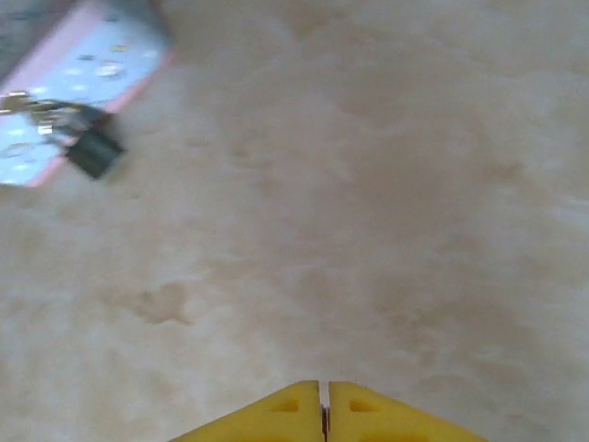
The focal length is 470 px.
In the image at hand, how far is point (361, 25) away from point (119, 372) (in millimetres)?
270

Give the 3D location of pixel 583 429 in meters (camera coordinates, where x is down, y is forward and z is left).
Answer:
(0.092, 0.195, -0.128)

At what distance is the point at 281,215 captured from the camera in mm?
272

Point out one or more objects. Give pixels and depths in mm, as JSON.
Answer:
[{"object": "tin", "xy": [11, 50], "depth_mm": 274}, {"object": "padlock", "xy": [93, 150], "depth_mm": 316}]

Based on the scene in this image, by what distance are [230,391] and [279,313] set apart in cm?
5.8

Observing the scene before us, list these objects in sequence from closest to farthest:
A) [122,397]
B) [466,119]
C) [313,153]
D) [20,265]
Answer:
[466,119], [313,153], [122,397], [20,265]

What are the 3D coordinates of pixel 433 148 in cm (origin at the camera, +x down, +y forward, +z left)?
(-3.7, 23.5, -7.1)

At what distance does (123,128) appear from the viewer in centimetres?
33.4

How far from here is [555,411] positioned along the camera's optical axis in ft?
0.659

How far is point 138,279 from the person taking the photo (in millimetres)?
316

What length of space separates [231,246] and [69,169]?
0.518 feet

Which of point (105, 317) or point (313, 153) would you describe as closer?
point (313, 153)

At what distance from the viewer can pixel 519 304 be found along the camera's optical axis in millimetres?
211

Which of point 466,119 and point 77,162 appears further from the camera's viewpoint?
point 77,162

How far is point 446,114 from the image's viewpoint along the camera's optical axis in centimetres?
23.4

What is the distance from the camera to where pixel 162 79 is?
0.321 meters

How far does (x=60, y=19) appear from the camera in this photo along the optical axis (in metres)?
0.256

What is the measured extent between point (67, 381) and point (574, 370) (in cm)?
32.5
